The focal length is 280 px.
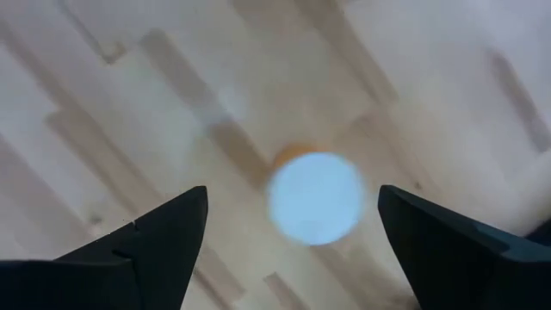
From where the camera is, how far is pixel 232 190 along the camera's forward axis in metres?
0.197

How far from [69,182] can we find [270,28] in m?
0.175

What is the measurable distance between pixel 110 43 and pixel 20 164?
0.105m

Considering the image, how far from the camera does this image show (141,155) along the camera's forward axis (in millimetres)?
192

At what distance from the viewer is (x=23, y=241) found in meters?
0.198

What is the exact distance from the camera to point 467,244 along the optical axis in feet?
0.218

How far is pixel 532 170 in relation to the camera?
19.9 cm

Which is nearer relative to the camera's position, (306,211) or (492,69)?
(306,211)

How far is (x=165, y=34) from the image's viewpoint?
182 mm

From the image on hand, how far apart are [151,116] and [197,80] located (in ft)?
0.131

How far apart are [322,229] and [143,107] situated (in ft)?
0.464

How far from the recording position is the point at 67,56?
182 millimetres

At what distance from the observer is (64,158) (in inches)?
7.51

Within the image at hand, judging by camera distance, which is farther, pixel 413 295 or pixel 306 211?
pixel 413 295

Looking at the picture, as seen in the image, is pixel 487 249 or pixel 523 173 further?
pixel 523 173

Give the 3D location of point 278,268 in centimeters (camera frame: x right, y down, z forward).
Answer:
(0.3, 8.6, 20.6)

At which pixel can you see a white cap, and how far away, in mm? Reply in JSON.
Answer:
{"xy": [316, 197], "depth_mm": 134}

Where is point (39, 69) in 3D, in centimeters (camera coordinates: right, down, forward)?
(-15.6, -5.5, 18.2)
